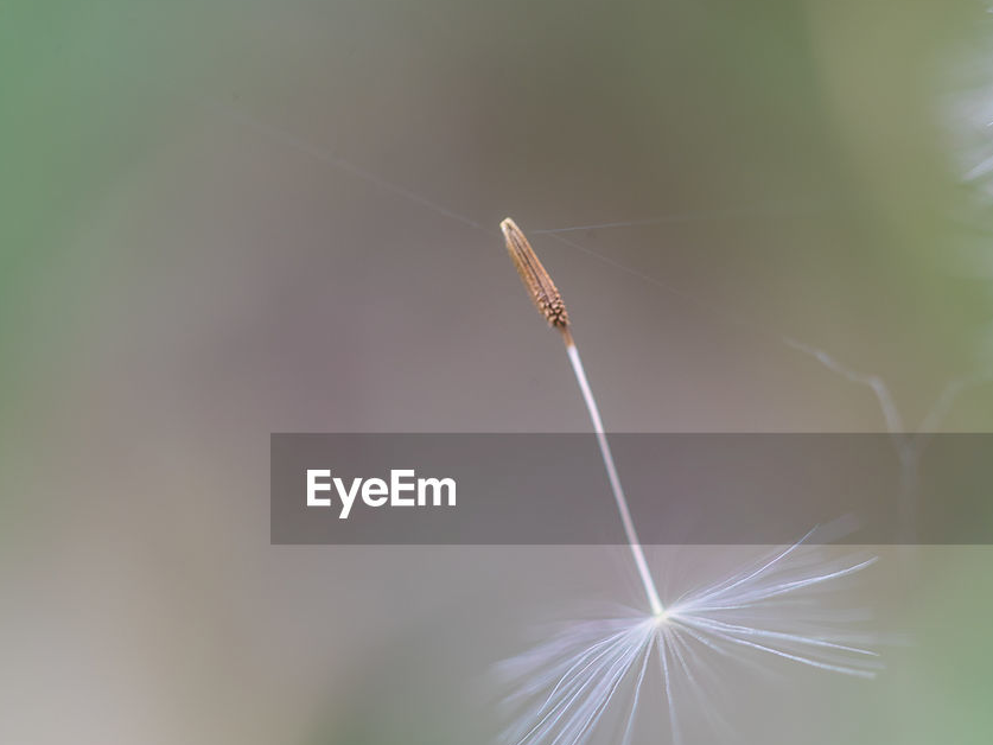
<question>What's the distance from my viewpoint to the brown seed body? Use m. A rough figure will do. Reply in plain English.</question>
<answer>It's roughly 0.03 metres from the lens.</answer>
<question>What depth would a depth sensor at the camera report for the thin stem of seed located at (562, 324)? Use m. A rough figure will do. Reply in plain English.</question>
<answer>The depth is 0.03 metres.</answer>
<question>At what distance from the camera does the floating dandelion seed located at (656, 642) appear? Use m. A rough figure will do. Reply in plain English.</question>
<answer>I'd estimate 0.03 metres.</answer>
